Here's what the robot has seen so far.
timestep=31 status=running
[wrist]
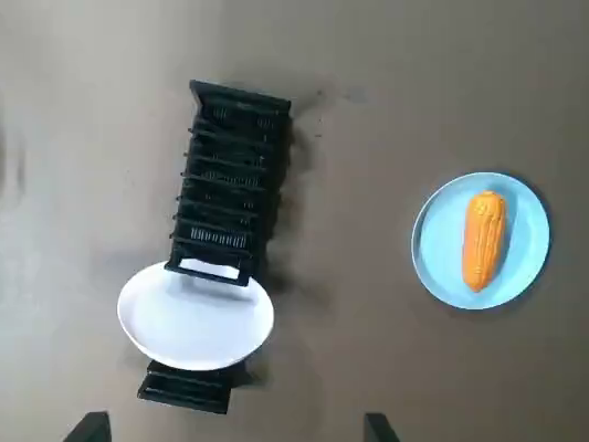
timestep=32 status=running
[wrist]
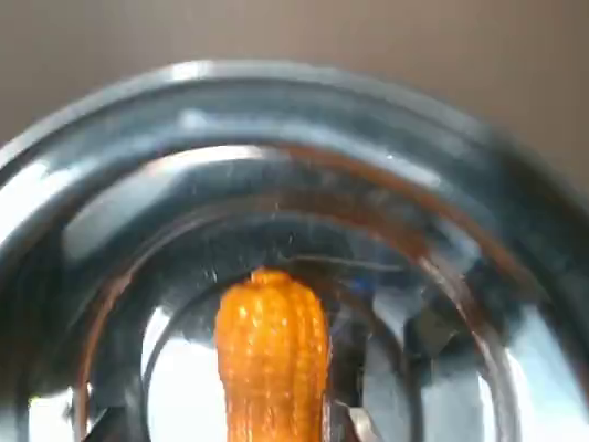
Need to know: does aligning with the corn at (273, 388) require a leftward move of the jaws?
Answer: No.
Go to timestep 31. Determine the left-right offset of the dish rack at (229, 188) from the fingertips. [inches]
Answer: 1.4 to the left
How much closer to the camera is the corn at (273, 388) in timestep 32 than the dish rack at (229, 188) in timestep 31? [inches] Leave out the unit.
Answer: 16.5
